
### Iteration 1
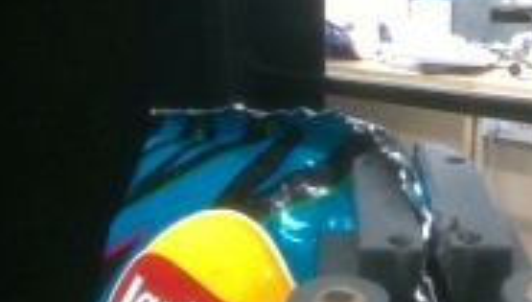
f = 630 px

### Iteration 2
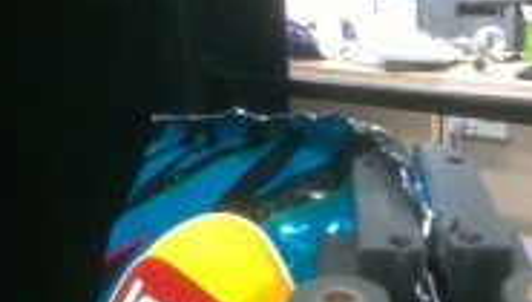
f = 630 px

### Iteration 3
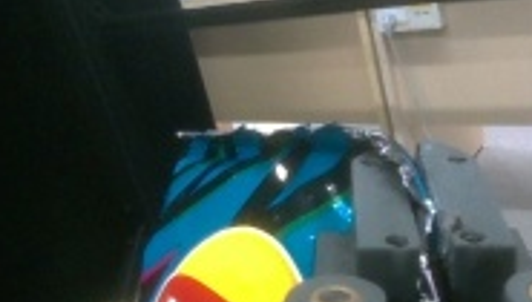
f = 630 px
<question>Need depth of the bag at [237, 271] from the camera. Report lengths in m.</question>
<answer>Around 0.14 m</answer>
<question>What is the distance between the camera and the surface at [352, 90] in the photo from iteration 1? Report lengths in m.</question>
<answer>Around 1.38 m</answer>
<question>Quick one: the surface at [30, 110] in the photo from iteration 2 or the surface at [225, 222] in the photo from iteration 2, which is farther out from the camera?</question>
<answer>The surface at [30, 110] in the photo from iteration 2</answer>
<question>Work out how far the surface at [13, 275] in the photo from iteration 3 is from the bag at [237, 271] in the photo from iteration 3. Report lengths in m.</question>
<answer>Around 1.38 m</answer>
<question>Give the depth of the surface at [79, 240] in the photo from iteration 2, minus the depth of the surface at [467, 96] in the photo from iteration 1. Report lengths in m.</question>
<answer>0.30 m</answer>
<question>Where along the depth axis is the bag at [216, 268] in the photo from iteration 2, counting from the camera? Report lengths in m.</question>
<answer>Around 0.14 m</answer>
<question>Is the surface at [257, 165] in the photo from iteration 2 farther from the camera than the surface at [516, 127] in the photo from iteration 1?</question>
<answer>No</answer>
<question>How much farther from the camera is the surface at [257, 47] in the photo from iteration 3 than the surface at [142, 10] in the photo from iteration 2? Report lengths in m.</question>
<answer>0.31 m</answer>
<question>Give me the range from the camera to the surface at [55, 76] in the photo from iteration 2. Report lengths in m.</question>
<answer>Around 1.41 m</answer>
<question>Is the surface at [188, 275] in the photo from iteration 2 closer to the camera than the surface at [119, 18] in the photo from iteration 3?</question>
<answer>Yes</answer>
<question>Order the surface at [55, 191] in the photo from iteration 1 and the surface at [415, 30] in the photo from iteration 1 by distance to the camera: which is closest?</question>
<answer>The surface at [55, 191] in the photo from iteration 1</answer>
